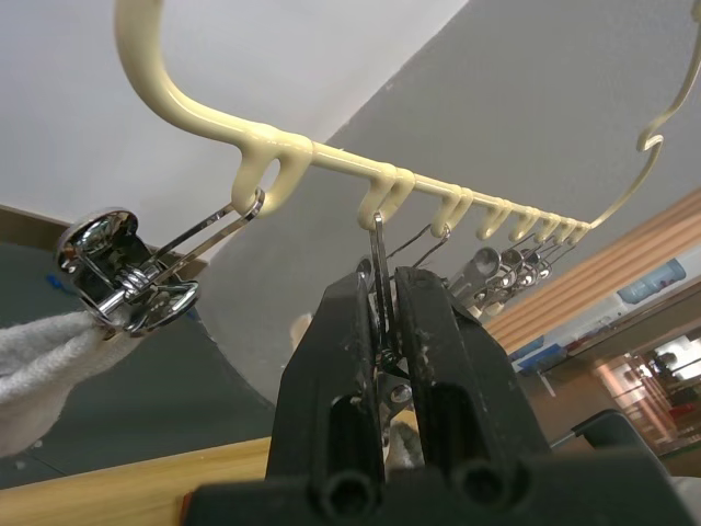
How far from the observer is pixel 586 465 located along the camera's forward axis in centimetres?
4.9

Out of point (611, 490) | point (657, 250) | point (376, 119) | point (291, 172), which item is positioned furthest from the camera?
point (376, 119)

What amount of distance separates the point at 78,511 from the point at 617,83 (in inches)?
31.17

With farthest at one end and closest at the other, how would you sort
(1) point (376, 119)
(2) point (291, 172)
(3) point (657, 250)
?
(1) point (376, 119), (3) point (657, 250), (2) point (291, 172)

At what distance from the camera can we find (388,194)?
0.116 m

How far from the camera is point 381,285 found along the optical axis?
0.102 meters

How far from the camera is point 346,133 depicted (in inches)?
38.85

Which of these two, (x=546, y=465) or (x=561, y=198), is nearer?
(x=546, y=465)

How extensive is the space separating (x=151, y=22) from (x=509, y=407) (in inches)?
3.19

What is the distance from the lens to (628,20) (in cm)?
64.5

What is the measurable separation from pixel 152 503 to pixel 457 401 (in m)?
0.300

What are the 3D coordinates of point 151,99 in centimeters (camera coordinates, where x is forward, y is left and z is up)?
(7.6, 3.6, 2.8)

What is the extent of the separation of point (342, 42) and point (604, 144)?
1.882ft

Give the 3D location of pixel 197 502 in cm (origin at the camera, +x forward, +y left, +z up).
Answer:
(5.1, 1.9, -2.9)

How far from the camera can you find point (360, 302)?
8.6 cm

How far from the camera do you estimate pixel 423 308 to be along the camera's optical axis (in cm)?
7.9

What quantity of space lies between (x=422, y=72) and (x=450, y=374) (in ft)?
3.008

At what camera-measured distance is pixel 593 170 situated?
649 mm

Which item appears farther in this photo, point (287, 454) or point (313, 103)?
point (313, 103)

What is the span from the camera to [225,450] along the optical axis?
34.4cm

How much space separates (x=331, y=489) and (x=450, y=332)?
31mm

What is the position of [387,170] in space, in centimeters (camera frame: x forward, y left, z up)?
(11.1, -0.8, 2.3)

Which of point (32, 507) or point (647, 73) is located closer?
point (32, 507)
